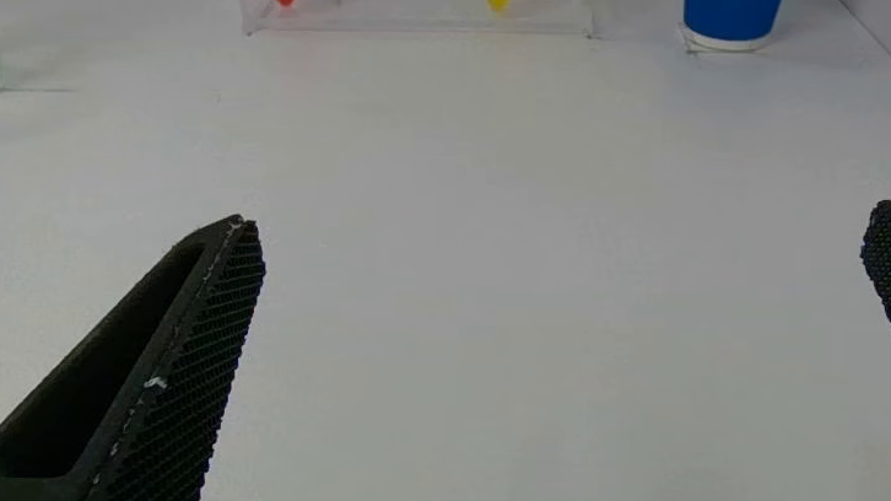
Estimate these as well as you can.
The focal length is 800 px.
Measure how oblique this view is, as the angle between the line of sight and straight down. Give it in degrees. about 53°
